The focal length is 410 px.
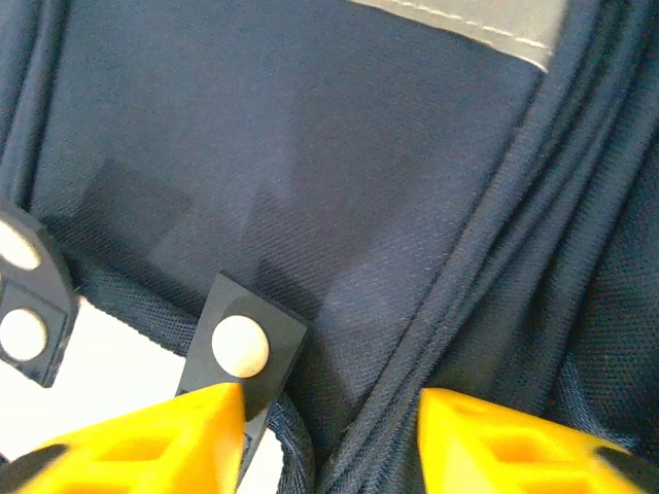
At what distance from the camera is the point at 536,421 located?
7.2cm

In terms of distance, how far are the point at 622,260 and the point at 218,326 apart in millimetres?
85

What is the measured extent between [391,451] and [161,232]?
0.083 metres

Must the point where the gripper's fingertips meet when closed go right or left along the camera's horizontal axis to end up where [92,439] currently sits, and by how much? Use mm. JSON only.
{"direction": "left", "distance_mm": 40}

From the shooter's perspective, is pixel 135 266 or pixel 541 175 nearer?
pixel 541 175

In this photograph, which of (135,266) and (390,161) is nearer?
(390,161)

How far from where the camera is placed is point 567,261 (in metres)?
0.085

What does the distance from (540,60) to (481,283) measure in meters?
0.048

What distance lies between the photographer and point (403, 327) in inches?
3.57

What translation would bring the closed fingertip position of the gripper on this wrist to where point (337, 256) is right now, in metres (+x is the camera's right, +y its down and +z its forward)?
(0.001, -0.035, 0.004)

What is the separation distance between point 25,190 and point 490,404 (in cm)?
14.2

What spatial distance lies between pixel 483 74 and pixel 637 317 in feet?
0.193

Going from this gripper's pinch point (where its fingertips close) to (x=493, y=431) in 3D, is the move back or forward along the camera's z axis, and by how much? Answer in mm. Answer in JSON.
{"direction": "back", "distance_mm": 23}

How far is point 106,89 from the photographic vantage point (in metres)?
0.120

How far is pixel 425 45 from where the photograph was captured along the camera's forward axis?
0.307 feet

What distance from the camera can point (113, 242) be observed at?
0.391ft

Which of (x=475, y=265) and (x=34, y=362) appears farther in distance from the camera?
(x=34, y=362)

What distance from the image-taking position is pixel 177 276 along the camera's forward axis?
111mm

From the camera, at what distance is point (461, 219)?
8.8 centimetres

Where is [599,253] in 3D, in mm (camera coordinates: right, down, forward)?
(57, 1, 85)

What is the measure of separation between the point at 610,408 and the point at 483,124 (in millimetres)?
63

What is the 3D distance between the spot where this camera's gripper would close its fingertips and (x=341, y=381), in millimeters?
6

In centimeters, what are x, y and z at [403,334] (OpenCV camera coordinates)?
(1.6, 1.9, 8.9)

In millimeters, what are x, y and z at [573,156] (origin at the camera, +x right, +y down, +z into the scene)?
(50, -19, 83)

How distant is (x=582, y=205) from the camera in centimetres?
8.5
